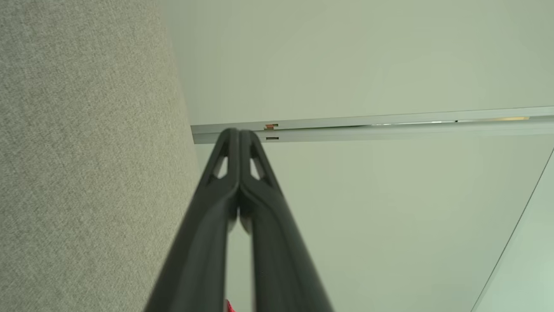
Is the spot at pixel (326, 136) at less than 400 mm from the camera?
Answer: No
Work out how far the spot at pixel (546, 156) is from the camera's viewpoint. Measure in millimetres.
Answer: It's 840 mm away.
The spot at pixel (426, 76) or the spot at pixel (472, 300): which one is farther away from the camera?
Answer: I think the spot at pixel (472, 300).
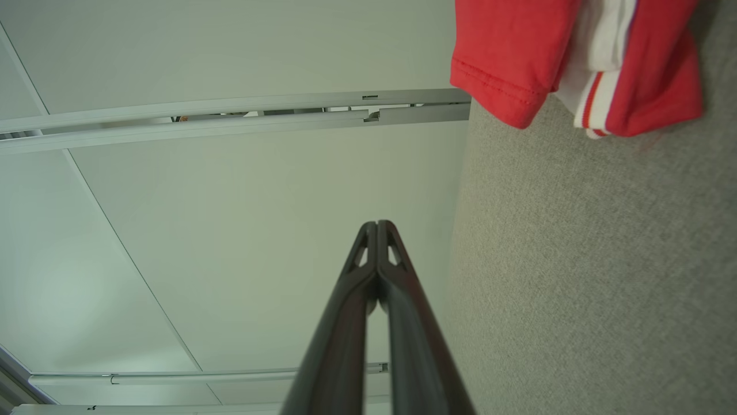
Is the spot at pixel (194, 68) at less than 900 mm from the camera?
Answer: Yes
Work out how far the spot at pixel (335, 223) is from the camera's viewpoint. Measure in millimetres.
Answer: It's 597 mm away.
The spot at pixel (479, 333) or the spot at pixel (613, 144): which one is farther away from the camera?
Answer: I think the spot at pixel (479, 333).
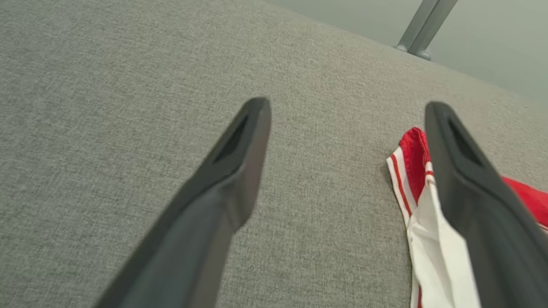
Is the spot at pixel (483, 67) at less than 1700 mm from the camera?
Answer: Yes
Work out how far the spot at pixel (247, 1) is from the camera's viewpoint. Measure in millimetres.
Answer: It's 421 mm away.
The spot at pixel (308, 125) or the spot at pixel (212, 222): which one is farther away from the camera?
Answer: I think the spot at pixel (308, 125).
